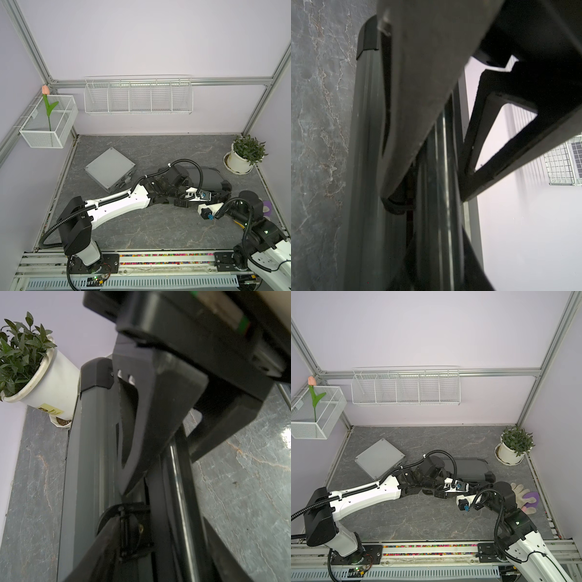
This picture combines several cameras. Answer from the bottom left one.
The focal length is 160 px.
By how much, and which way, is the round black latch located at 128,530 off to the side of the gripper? left 0.5 inches
